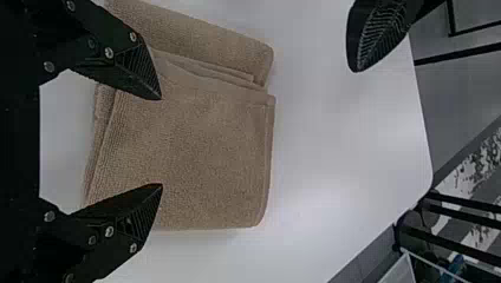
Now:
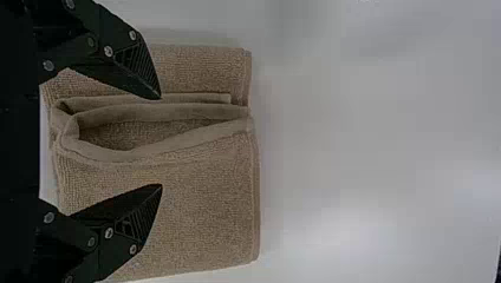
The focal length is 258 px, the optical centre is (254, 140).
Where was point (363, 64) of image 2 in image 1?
[294, 18]
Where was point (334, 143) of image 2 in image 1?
[292, 89]
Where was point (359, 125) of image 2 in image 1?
[306, 70]
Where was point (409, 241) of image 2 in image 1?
[370, 158]
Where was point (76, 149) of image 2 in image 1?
moved
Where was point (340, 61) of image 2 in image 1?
[277, 19]
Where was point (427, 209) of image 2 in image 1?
[374, 128]
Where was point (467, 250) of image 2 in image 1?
[409, 154]
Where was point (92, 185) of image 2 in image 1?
[92, 170]
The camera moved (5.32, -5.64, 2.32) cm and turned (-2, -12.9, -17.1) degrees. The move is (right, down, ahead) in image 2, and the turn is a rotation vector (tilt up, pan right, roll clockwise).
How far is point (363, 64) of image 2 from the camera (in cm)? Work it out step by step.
Same point in image 1: (294, 18)
Lens distortion: small
With the camera's turn undone = (294, 18) rotated by (2, 12.9, 17.1) degrees = (397, 25)
Disparity in y = 25 − 64 = -39 px
Pixels from centre = 25 − 140 = -115 px
Depth = (focal length × move down − pixels from centre × move ahead) ÷ disparity = (258 × (-5.64) − (-115) × 2.32) ÷ (-39) = (-1455.12 − (-266.8)) ÷ (-39) = -1188.32 ÷ (-39) = 30.5 cm
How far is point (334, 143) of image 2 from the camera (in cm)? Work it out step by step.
Same point in image 1: (292, 89)
Lens distortion: small
With the camera's turn undone = (292, 89) rotated by (2, 12.9, 17.1) degrees = (370, 99)
Disparity in y = 99 − 143 = -44 px
Pixels from centre = 99 − 140 = -41 px
Depth = (focal length × move down − pixels from centre × move ahead) ÷ disparity = (258 × (-5.64) − (-41) × 2.32) ÷ (-44) = (-1455.12 − (-95.12)) ÷ (-44) = -1360 ÷ (-44) = 30.9 cm
